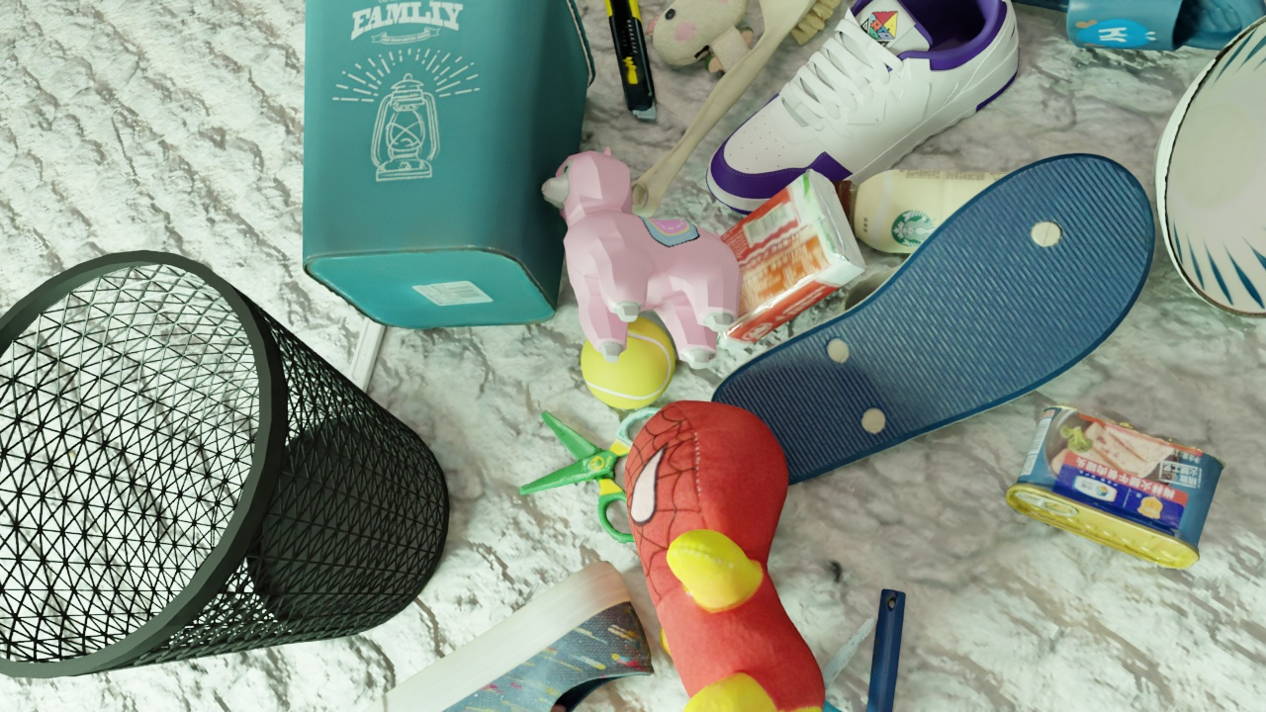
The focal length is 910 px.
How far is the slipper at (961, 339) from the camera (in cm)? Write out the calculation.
Edges: (784, 454), (1146, 191)
Real size across the view ≈ 28.3 cm
Apparent size = √((1146 − 784)² + (454 − 191)²) = 447 px
Depth = focal length × real size / apparent size = 910 × 28.3 / 447 = 57.6 cm
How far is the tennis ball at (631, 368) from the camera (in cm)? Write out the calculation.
Edges: (586, 385), (673, 345)
Real size across the view ≈ 6.7 cm
Apparent size = √((673 − 586)² + (385 − 345)²) = 96 px
Depth = focal length × real size / apparent size = 910 × 6.7 / 96 = 63.5 cm
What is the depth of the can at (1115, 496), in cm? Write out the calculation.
Edges: (1026, 456), (1207, 516)
Real size across the view ≈ 10.8 cm
Apparent size = √((1207 − 1026)² + (516 − 456)²) = 191 px
Depth = focal length × real size / apparent size = 910 × 10.8 / 191 = 51.5 cm
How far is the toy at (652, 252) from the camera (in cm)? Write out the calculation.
Edges: (609, 150), (609, 361)
Real size across the view ≈ 14.0 cm
Apparent size = 361 − 150 = 211 px
Depth = focal length × real size / apparent size = 910 × 14.0 / 211 = 60.4 cm
